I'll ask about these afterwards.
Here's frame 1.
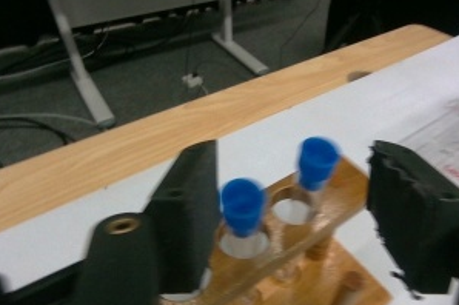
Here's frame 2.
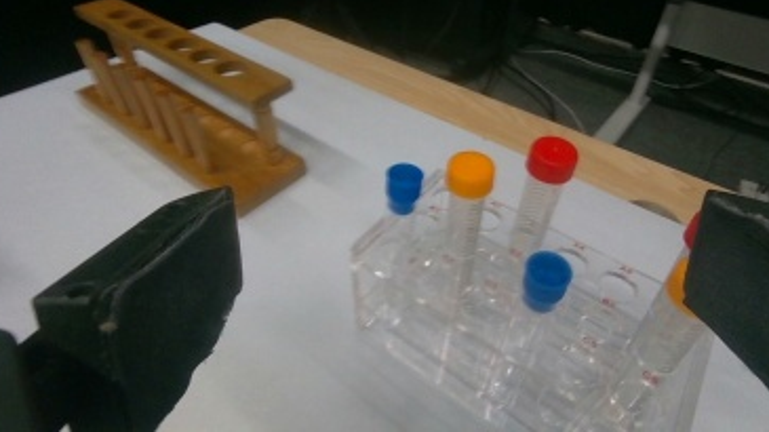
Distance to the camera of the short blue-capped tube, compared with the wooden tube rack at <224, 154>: closer.
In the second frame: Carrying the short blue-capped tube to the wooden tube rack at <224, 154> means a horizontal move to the left in the frame.
